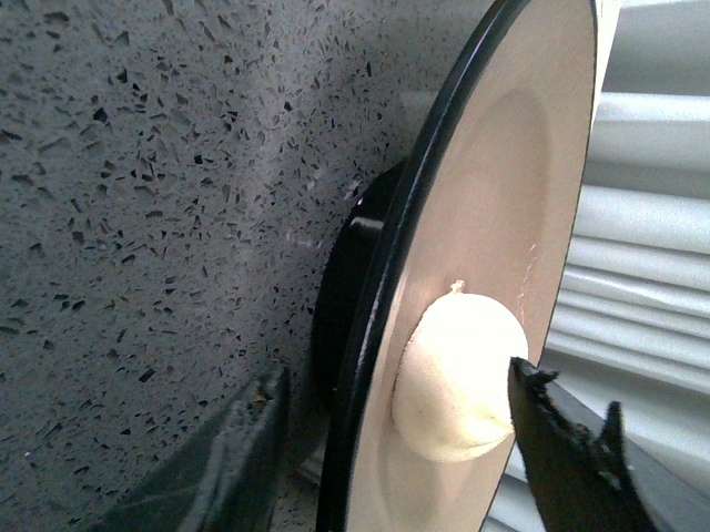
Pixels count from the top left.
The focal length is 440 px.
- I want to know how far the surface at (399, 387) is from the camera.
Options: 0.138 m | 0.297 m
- 0.138 m
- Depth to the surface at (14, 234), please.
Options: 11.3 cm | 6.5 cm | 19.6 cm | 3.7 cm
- 6.5 cm
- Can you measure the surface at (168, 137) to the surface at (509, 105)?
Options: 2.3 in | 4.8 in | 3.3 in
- 4.8 in
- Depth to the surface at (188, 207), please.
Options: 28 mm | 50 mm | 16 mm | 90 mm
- 90 mm
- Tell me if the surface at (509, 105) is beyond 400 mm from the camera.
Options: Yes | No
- No
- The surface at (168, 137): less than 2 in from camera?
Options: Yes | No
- No
